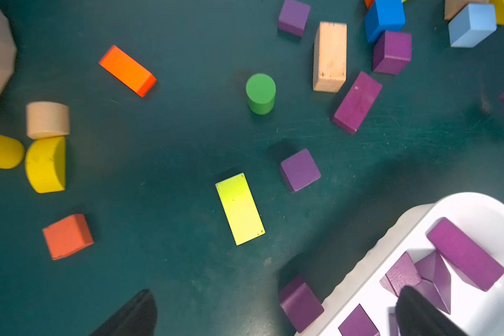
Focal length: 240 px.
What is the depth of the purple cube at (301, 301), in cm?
20.6
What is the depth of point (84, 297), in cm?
23.0
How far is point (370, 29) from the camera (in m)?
0.273
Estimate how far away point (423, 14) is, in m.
0.295
